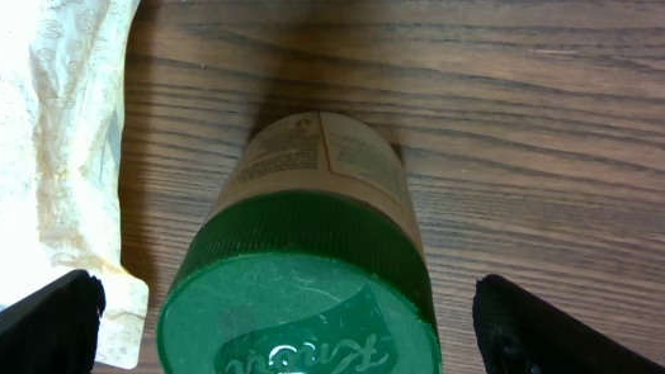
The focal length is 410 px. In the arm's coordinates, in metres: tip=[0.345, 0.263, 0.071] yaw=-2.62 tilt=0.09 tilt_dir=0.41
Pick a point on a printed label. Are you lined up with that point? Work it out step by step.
Printed label: pixel (325, 159)
Where the gripper would land: (295, 295)
Gap right in the picture ≈ 0.005 m
Gap up in the picture ≈ 0.021 m
Picture right, in the arm's axes = (cos(yaw), sin(yaw)) = (cos(-2.62), sin(-2.62)) = (-0.867, -0.498)
Picture up, in the arm's axes = (-sin(yaw), cos(yaw)) = (0.498, -0.867)
Move = gap right × picture right + gap up × picture up = 0.005 × (-0.867, -0.498) + 0.021 × (0.498, -0.867) = (0.006, -0.021) m
New position = tip + move = (0.345, 0.263) + (0.006, -0.021) = (0.351, 0.242) m
Distance to move = √(0.006² + (-0.021)²) = 0.022 m
Lined up (within 0.02 m)? 0.022 ≥ 0.02, so no
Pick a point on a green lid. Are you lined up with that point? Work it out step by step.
Green lid: pixel (300, 299)
Where the gripper would land: (295, 295)
Gap right in the picture ≈ 0.002 m
Gap up in the picture ≈ 0.008 m
Picture right, in the arm's axes = (cos(yaw), sin(yaw)) = (cos(-2.62), sin(-2.62)) = (-0.867, -0.498)
Picture up, in the arm's axes = (-sin(yaw), cos(yaw)) = (0.498, -0.867)
Move = gap right × picture right + gap up × picture up = 0.002 × (-0.867, -0.498) + 0.008 × (0.498, -0.867) = (0.002, -0.008) m
New position = tip + move = (0.345, 0.263) + (0.002, -0.008) = (0.347, 0.255) m
Distance to move = √(0.002² + (-0.008)²) = 0.008 m
Lined up (within 0.02 m)? 0.008 < 0.02, so yes
